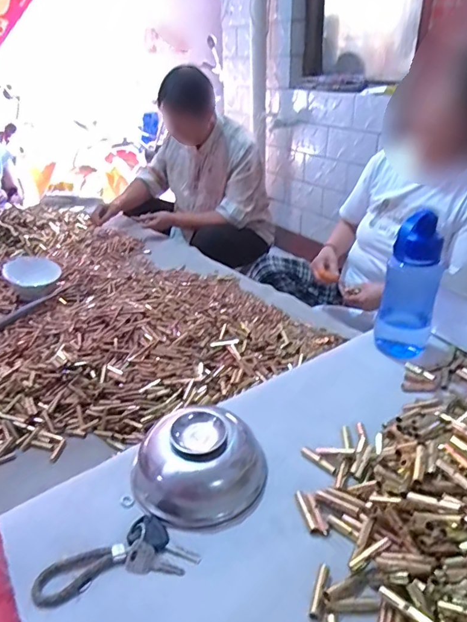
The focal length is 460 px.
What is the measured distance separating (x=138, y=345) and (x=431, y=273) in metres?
0.59

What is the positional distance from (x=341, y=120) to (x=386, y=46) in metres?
0.53

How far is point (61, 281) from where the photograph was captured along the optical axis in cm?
130.6

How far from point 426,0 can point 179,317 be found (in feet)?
4.68

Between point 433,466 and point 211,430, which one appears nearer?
point 433,466

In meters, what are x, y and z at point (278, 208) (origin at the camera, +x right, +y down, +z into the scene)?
(0.230, -0.531, 2.387)

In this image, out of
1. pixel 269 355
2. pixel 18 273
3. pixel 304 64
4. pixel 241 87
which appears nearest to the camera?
pixel 269 355

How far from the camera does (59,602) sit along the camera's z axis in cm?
38.8

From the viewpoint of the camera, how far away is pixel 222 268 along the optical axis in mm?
1513

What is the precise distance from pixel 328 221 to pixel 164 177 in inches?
31.27

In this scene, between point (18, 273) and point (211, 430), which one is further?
point (18, 273)

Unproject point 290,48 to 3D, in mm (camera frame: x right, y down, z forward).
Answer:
(262, -1204, 2105)

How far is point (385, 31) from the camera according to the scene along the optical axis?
6.772 ft

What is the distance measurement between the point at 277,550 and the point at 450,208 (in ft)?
3.27

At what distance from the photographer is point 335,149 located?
6.469 ft

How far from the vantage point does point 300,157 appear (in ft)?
7.26

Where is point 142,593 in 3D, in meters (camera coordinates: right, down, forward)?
(-0.077, 0.238, 0.397)

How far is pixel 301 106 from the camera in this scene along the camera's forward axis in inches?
85.76

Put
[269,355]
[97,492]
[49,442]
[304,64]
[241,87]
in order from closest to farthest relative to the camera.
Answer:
[97,492]
[49,442]
[269,355]
[304,64]
[241,87]

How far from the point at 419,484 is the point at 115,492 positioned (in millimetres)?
297

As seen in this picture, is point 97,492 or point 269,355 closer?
point 97,492

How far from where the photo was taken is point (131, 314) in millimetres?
1052

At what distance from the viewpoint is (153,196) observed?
2028 millimetres
